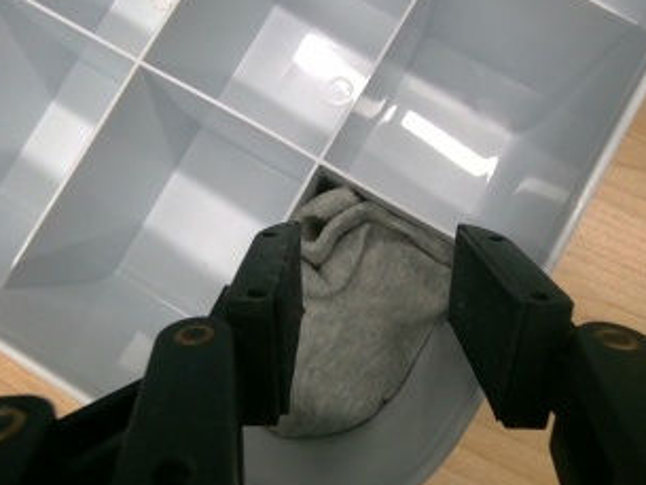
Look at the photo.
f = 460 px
**I'd like the distance from the camera to pixel <350, 210>.**
Roughly 15.4 centimeters

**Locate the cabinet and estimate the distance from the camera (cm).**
Not in view

**Determine whether the white tray @ <83, 172> is located at a distance greater than 20 centimeters from the camera. (Y/N)**
N

**The grey cloth @ <365, 310> is how far from the camera?**
Roughly 16.3 centimeters

